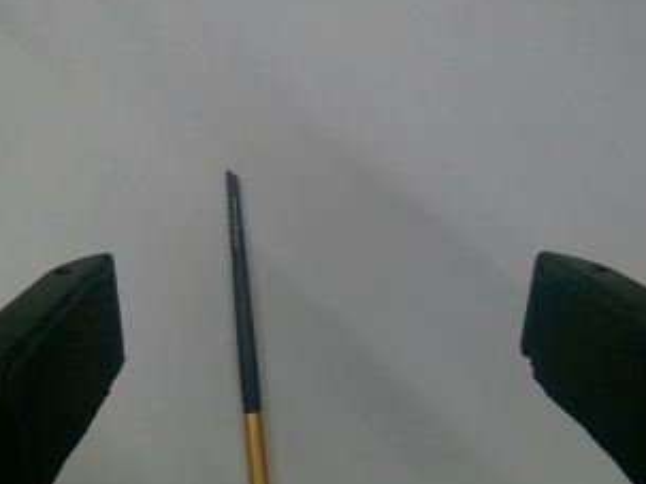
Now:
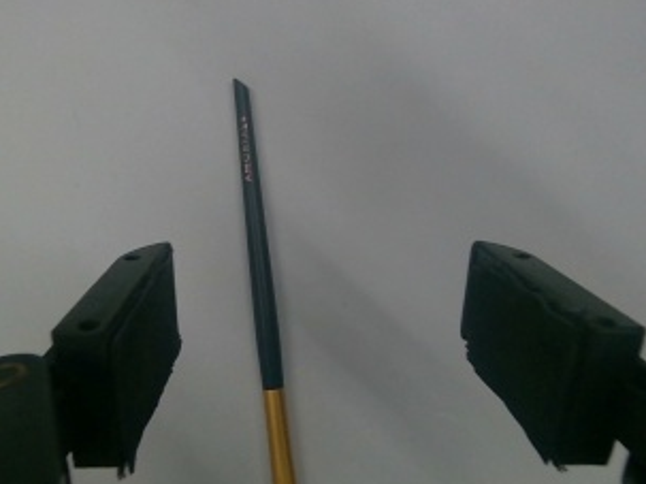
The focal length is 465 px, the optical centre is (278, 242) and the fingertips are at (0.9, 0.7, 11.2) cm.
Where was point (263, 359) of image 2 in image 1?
[244, 382]
